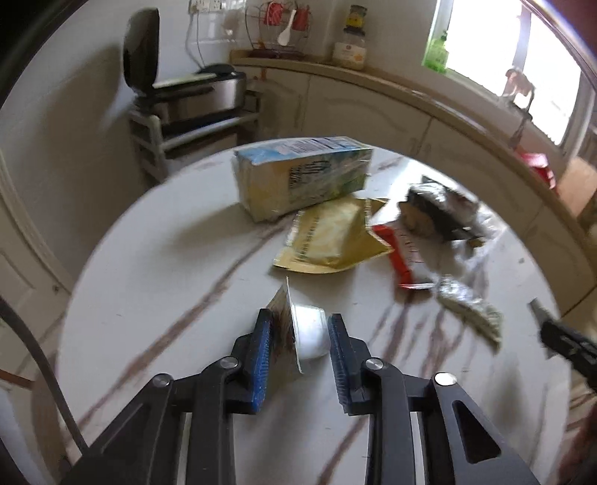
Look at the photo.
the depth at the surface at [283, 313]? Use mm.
It's 119 mm away.

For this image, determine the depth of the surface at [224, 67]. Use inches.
The camera is 23.2 in from the surface at [224, 67].

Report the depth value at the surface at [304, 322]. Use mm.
115 mm, roughly.

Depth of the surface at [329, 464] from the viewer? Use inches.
Roughly 3.9 in.

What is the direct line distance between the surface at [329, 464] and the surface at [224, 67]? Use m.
About 0.967 m apart.

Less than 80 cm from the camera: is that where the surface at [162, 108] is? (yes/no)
yes

